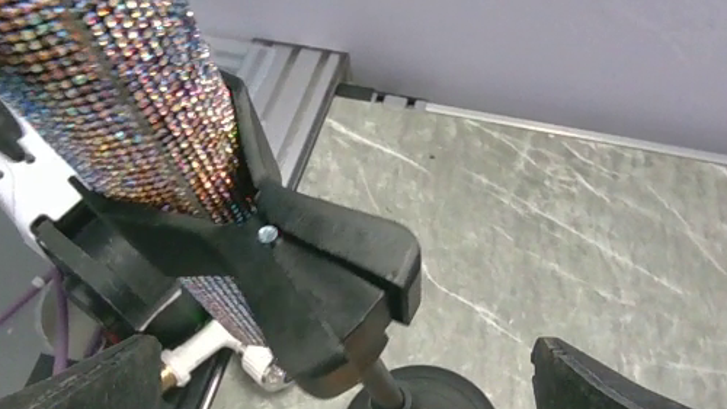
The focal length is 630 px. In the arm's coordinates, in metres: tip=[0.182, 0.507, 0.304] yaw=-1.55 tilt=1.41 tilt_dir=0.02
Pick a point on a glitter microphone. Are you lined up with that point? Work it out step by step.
Glitter microphone: pixel (58, 3)
Going straight down, the gripper lands at: (343, 352)
Gap right in the picture ≈ -0.039 m
Gap up in the picture ≈ 0.023 m
Picture right, in the arm's axes = (cos(yaw), sin(yaw)) = (cos(-1.55), sin(-1.55)) = (0.021, -1.000)
Picture up, in the arm's axes = (-sin(yaw), cos(yaw)) = (1.000, 0.021)
Move = gap right · picture right + gap up · picture up = -0.039 · (0.021, -1.000) + 0.023 · (1.000, 0.021) = (0.022, 0.039) m
Goal = tip + move = (0.182, 0.507) + (0.022, 0.039) = (0.204, 0.546) m
Distance to move = √(0.022² + 0.039²) = 0.045 m
Lined up (within 0.02 m)? 0.045 ≥ 0.02, so no
